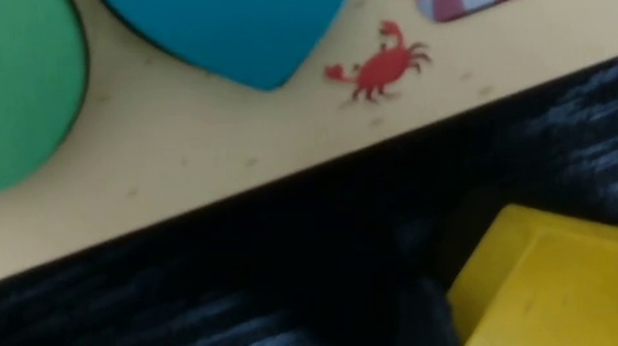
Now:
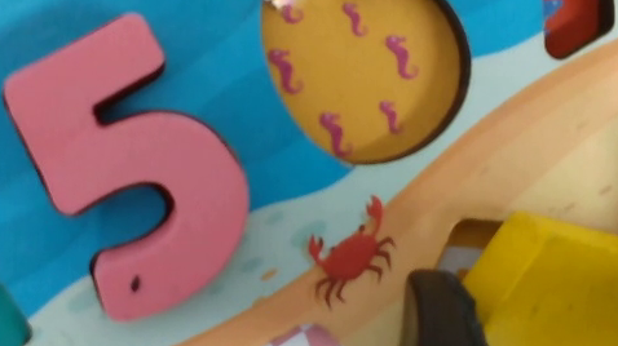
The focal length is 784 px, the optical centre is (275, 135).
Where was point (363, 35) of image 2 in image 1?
out of view
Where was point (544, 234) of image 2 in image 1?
moved
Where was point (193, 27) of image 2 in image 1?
out of view
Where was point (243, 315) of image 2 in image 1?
out of view
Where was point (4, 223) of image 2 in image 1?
out of view
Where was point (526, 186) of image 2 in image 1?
out of view
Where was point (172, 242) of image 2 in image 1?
out of view
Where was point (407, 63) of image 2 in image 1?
out of view
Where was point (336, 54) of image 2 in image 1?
out of view
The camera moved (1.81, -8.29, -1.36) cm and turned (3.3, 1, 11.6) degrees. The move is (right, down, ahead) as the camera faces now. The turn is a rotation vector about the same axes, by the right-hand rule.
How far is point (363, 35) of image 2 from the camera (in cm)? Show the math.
Match in image 1: out of view, so can't triangulate
Estimated depth ≈ 11.8 cm
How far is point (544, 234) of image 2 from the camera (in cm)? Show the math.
Match in image 1: it moved, so can't triangulate
Estimated depth ≈ 10.9 cm
